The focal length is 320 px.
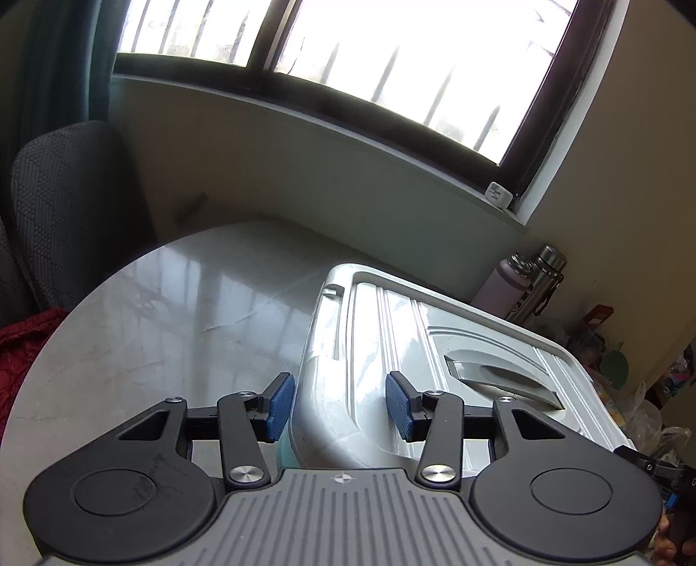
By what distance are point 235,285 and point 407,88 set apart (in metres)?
0.628

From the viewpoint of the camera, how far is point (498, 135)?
68.4 centimetres

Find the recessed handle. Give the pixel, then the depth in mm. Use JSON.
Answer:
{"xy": [500, 379], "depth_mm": 204}

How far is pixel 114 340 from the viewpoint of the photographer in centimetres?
33.4

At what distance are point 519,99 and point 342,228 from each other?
573 mm

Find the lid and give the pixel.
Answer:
[392,348]

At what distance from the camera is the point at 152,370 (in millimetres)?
332

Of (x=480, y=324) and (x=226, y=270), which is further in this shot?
(x=226, y=270)

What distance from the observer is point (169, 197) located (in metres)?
0.760

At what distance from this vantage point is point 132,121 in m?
0.646

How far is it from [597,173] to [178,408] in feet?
2.571

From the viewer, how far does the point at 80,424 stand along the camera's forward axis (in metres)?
0.241

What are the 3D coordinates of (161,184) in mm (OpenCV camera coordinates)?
(-497, -315, 743)

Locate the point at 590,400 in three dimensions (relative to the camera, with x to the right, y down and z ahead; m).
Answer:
(0.229, 0.093, 0.229)

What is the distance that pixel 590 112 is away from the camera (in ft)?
1.441

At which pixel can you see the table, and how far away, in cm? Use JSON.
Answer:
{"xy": [174, 314], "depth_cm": 41.1}

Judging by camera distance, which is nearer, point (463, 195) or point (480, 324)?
point (480, 324)

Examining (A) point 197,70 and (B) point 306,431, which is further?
(A) point 197,70

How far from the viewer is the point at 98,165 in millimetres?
587

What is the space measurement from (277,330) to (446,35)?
0.782m
